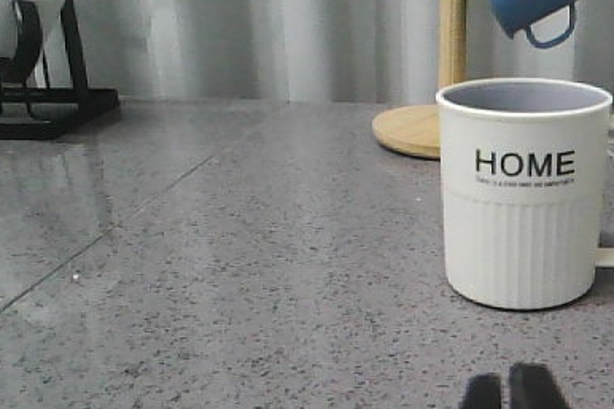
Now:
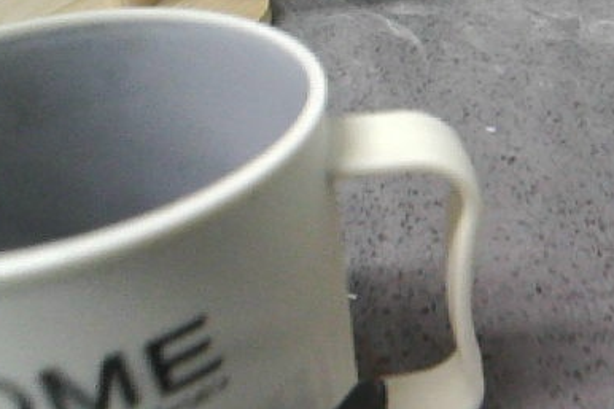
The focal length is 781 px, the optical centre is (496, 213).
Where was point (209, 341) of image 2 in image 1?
[573, 161]
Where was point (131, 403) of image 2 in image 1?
[548, 174]
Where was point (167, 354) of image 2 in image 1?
[562, 159]
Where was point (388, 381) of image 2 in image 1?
[608, 249]
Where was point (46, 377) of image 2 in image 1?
[530, 156]
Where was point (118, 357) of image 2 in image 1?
[550, 155]
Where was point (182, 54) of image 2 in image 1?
[548, 96]
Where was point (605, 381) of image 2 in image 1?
out of view
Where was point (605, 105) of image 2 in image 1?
out of view
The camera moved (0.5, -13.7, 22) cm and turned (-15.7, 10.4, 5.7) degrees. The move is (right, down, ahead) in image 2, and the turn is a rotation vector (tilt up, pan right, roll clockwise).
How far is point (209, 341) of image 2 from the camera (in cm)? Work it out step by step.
In image 1: (573, 161)
Lens distortion: small
Without the rotation = (573, 161) rotated by (15.7, -10.4, -5.7) degrees = (413, -65)
Disparity in y = -65 - 341 = -406 px
Pixels from centre = -65 - 213 = -278 px
Depth = (focal length * move down - pixels from centre * move ahead) / disparity = (781 * (-13.7) - (-278) * 22) / (-406) = (-10699.7 - (-6116)) / (-406) = -4583.7 / (-406) = 11.3 cm
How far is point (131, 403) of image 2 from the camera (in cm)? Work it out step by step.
In image 1: (548, 174)
Lens distortion: small
Without the rotation = (548, 174) rotated by (15.7, -10.4, -5.7) degrees = (388, -48)
Disparity in y = -48 - 403 = -451 px
Pixels from centre = -48 - 213 = -261 px
Depth = (focal length * move down - pixels from centre * move ahead) / disparity = (781 * (-13.7) - (-261) * 22) / (-451) = (-10699.7 - (-5742)) / (-451) = -4957.7 / (-451) = 11.0 cm
